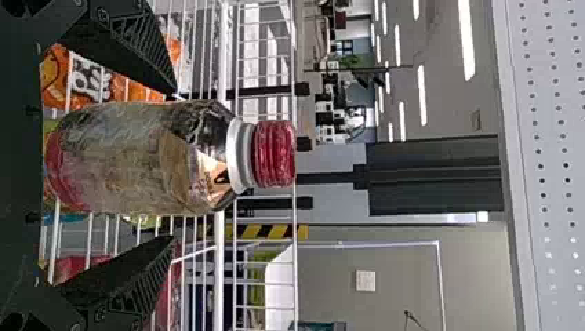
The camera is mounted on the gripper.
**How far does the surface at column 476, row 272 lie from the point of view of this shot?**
1.81 m

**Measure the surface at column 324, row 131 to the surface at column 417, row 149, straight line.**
7.62 m

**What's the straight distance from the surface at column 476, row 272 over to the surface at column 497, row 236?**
0.25 m

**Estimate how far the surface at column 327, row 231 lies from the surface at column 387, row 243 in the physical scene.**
0.39 m

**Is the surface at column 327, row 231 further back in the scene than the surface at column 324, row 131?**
no

